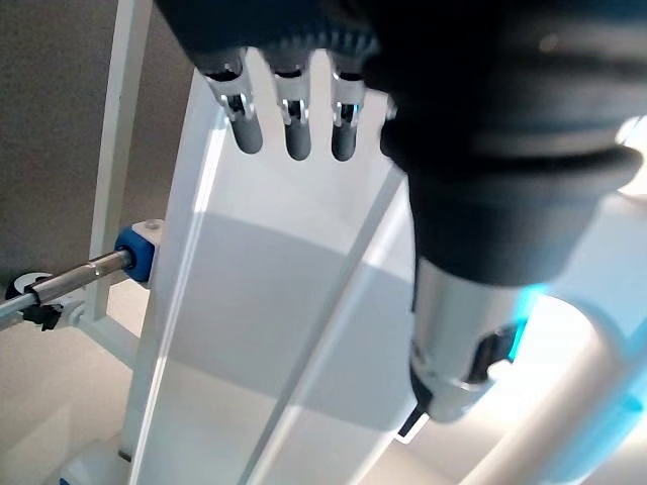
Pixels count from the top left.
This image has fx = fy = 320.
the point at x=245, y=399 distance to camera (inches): 10.3
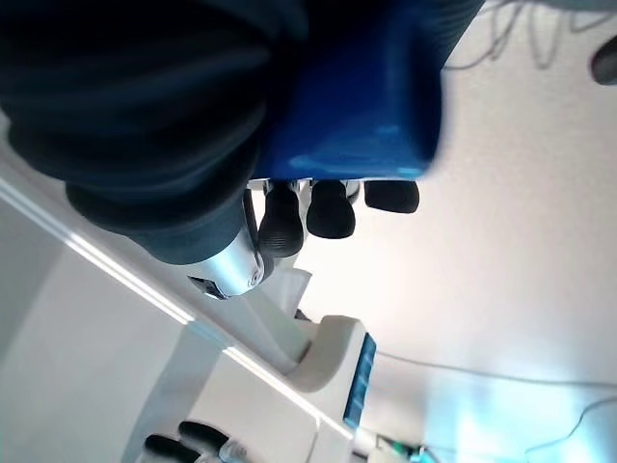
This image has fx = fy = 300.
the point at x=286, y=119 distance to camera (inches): 3.0
